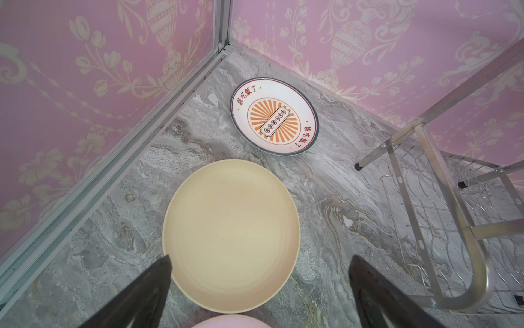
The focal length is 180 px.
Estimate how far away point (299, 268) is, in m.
0.292
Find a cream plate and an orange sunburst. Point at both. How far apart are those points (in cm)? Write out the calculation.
Cream plate: at (232, 231), depth ≈ 28.7 cm
Orange sunburst: at (262, 108), depth ≈ 41.6 cm
Gap in the image plane ≈ 22.0 cm
Depth gap = 41.6 - 28.7 = 12.9 cm
Straight-line distance = √(gap in the image plane² + depth gap²) = √(22.0² + 12.9²) = 25.5 cm
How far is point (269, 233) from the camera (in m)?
0.299
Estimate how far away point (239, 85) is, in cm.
40.1
